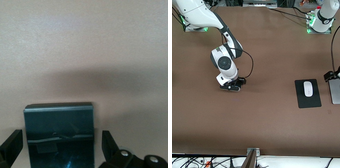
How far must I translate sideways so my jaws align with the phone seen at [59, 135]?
left: 0.3 cm

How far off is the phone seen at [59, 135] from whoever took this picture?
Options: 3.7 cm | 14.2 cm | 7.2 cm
14.2 cm

